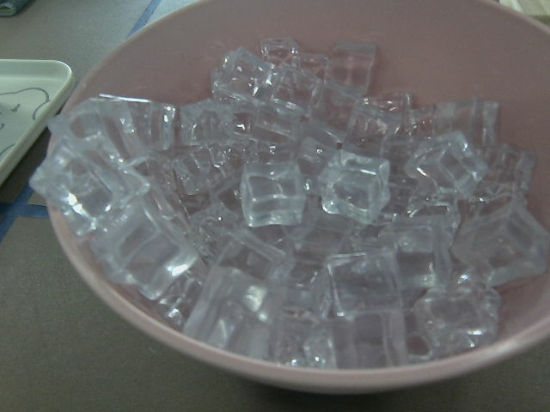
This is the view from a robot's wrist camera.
Does the ice located at (354, 179) have a width larger than 7 centimeters? Return a boolean. false
